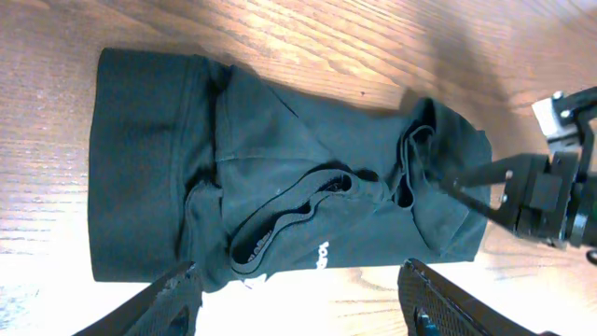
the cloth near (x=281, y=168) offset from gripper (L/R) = Left: 1.7 centimeters.
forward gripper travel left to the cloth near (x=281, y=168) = 16.4 centimeters.
